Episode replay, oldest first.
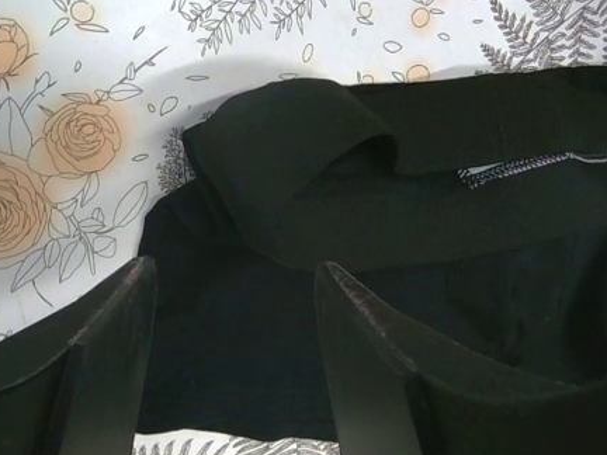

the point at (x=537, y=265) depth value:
28.6cm
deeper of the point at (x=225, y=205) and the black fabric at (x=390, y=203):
the black fabric at (x=390, y=203)
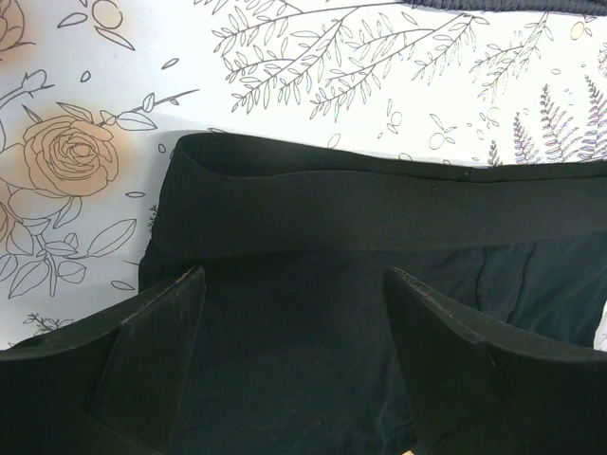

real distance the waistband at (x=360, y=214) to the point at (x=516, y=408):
10.9cm
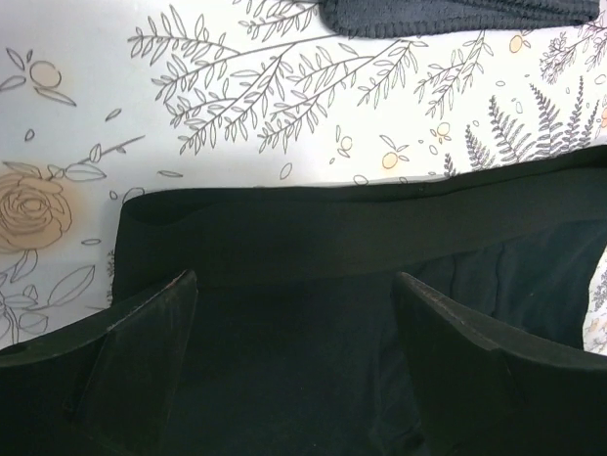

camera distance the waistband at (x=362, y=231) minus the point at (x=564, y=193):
-5.7cm
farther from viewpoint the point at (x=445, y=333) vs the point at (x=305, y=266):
the point at (x=305, y=266)
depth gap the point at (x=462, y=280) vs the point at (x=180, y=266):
8.0cm
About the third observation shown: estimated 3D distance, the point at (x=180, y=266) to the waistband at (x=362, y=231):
8.5cm
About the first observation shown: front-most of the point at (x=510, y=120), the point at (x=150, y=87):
the point at (x=150, y=87)
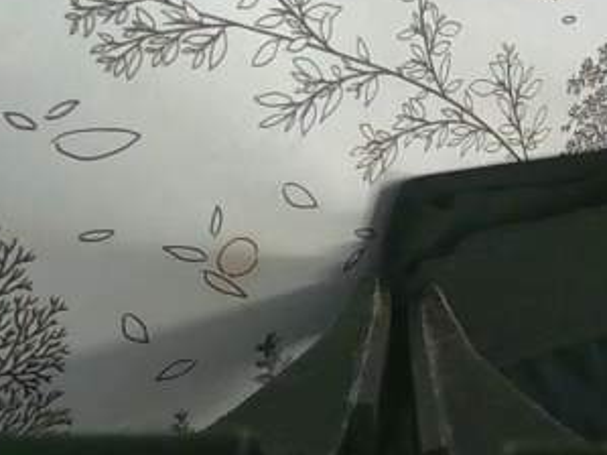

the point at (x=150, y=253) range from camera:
12.3cm
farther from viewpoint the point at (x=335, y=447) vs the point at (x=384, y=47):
the point at (x=384, y=47)
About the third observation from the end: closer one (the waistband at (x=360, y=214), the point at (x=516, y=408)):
the point at (x=516, y=408)
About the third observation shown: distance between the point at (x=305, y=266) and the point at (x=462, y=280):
10.8cm
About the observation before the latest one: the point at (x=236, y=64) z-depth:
13.5cm
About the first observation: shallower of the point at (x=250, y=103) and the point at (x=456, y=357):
the point at (x=456, y=357)
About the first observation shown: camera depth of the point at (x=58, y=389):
6.9cm
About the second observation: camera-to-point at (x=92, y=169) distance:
12.1cm
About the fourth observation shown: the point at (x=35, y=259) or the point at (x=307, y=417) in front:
the point at (x=307, y=417)
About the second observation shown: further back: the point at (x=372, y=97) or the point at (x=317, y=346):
the point at (x=317, y=346)
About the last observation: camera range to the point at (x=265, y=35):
11.7cm
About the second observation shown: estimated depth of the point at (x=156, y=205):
13.4cm
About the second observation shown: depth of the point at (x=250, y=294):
16.5cm
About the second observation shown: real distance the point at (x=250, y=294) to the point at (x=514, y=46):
16.2cm
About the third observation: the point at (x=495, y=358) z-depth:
7.3cm
